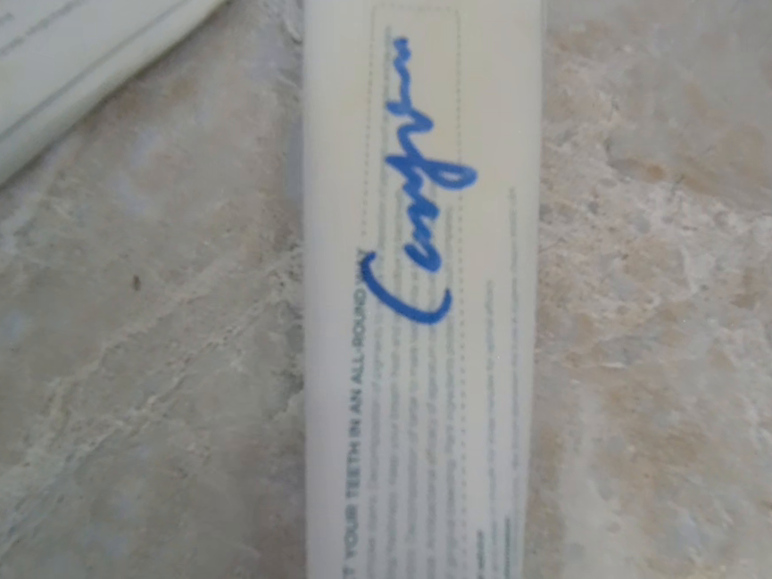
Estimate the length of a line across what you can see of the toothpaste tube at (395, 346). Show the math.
Real size ≈ 3.5 cm
Endpoints: (304, 346), (533, 346)
Size in pixels = 533 - 304 = 229 px
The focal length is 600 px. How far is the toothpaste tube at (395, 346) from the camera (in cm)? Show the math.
Depth = focal length * real size / size in pixels = 600 * 3.5 / 229 = 9.2 cm
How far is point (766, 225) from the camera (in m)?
0.119
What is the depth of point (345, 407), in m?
0.087
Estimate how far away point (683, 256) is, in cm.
11.6
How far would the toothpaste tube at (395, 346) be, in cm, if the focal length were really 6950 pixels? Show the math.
Depth = focal length * real size / size in pixels = 6950 * 3.5 / 229 = 106.2 cm
